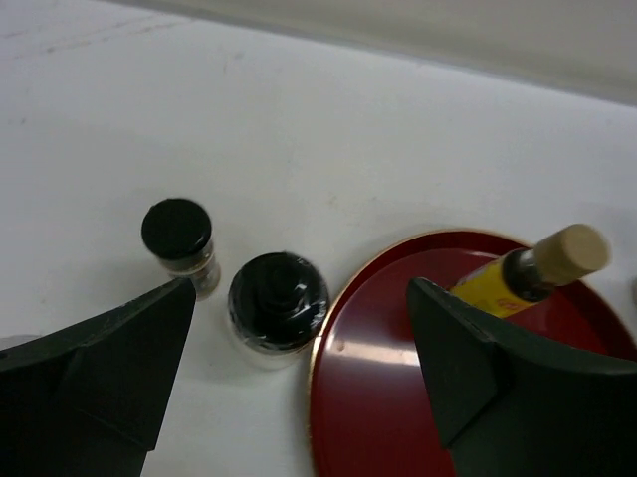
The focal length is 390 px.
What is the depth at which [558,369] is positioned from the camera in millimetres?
60

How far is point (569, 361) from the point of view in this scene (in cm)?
6.8

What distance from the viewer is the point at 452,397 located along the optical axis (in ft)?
0.338

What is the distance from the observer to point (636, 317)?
0.377 meters

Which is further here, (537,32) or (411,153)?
(537,32)

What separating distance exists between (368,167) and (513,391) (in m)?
0.340

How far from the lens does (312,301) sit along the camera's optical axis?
0.702 feet

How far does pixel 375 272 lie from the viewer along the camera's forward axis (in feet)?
1.126

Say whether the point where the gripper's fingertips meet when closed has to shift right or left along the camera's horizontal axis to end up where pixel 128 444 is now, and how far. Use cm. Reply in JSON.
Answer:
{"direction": "left", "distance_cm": 4.3}

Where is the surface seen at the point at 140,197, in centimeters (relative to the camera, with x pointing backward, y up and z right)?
(-34.5, 4.2, -15.2)

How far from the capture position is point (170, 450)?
0.907 ft

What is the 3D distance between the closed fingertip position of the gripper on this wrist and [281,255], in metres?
0.050

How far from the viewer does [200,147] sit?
14.70 inches

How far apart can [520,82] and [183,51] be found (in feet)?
1.321

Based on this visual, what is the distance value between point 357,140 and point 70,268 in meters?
0.291

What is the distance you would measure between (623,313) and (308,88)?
393 mm

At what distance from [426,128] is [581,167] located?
0.189 m

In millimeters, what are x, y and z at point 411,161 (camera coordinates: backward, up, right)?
(-406, 87, 105)

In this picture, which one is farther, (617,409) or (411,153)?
(411,153)

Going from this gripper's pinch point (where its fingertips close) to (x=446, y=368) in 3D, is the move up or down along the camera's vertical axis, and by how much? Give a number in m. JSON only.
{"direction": "down", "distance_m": 0.018}

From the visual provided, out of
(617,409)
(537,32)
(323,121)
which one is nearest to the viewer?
(617,409)

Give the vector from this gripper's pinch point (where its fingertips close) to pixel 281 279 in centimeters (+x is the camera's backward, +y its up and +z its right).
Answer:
(-4.1, -0.1, -1.0)

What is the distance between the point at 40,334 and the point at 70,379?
271mm

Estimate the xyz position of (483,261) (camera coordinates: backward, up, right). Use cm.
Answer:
(-36.9, -1.7, 16.4)

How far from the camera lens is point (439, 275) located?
0.357m

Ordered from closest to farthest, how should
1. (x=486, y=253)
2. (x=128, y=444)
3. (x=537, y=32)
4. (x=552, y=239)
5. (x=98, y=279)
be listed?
(x=128, y=444)
(x=552, y=239)
(x=98, y=279)
(x=486, y=253)
(x=537, y=32)
